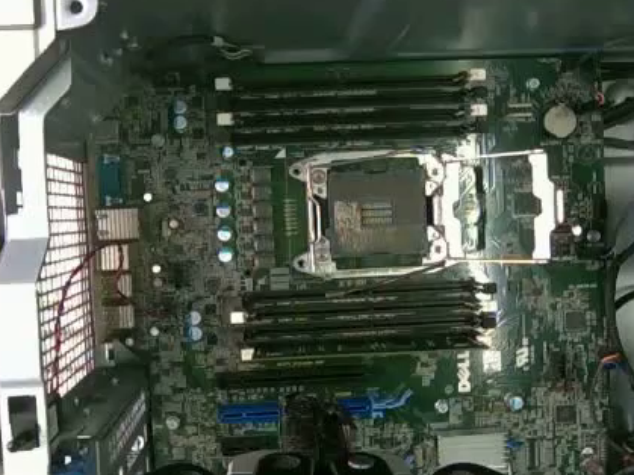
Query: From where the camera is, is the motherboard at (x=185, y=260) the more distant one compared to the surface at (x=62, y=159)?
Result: yes
